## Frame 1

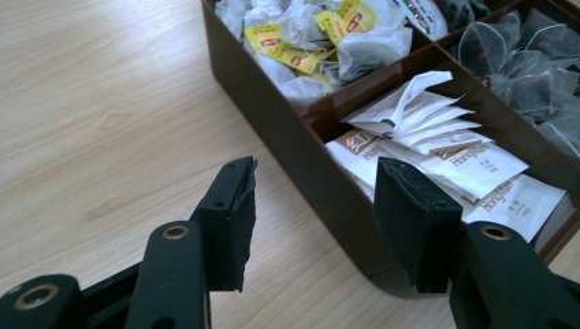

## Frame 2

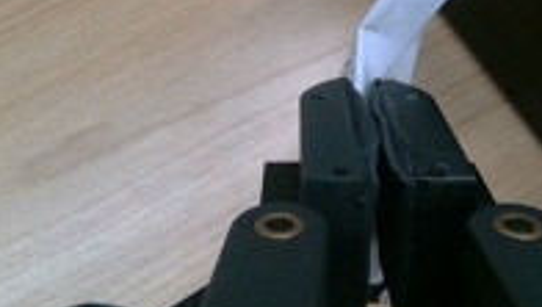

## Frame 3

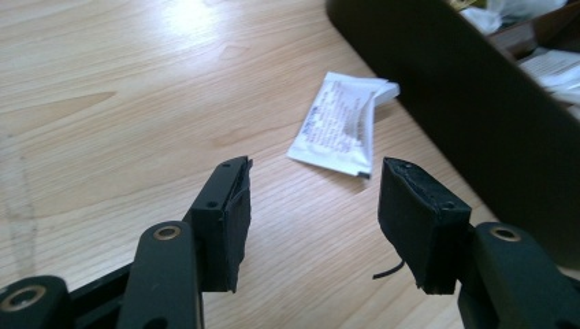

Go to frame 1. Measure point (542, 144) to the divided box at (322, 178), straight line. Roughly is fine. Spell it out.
five inches
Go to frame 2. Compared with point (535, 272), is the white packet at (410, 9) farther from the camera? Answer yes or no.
yes
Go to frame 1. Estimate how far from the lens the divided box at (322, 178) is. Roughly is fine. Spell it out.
six inches
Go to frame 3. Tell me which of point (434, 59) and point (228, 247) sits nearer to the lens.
point (228, 247)
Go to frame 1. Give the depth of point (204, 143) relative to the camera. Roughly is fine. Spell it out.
eight inches
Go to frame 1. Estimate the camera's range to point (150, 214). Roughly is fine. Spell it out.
seven inches
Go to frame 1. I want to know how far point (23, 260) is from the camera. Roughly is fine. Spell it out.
six inches
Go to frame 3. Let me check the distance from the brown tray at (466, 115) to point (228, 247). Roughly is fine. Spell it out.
five inches
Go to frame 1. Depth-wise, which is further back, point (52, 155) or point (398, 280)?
point (52, 155)
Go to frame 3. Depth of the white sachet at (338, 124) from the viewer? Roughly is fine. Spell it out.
seven inches
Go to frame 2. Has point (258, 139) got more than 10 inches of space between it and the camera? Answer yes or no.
no
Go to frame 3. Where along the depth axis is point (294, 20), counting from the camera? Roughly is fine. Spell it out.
eight inches
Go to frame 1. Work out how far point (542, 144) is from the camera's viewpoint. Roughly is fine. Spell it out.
seven inches
